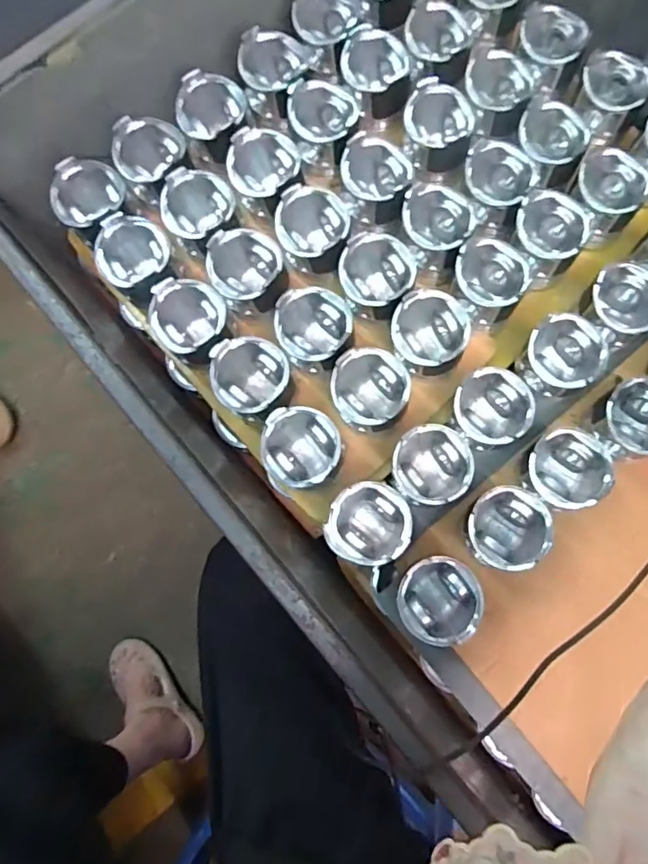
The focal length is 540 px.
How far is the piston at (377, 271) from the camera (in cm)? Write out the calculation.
Opposite edges: (377, 232), (377, 320)
Physical size ≈ 10.3 cm
Apparent size = 320 - 232 = 88 px
Distance = focal length × physical size / apparent size = 540 × 10.3 / 88 = 63.2 cm
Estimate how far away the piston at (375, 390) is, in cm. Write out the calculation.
Opposite edges: (371, 347), (371, 432)
Physical size ≈ 9.5 cm
Apparent size = 432 - 347 = 85 px
Distance = focal length × physical size / apparent size = 540 × 9.5 / 85 = 60.4 cm
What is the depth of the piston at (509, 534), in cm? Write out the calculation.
Opposite edges: (465, 529), (553, 529)
Physical size ≈ 9.5 cm
Apparent size = 553 - 465 = 88 px
Distance = focal length × physical size / apparent size = 540 × 9.5 / 88 = 58.3 cm
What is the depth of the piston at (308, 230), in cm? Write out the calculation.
Opposite edges: (312, 186), (312, 275)
Physical size ≈ 10.2 cm
Apparent size = 275 - 186 = 89 px
Distance = focal length × physical size / apparent size = 540 × 10.2 / 89 = 61.9 cm
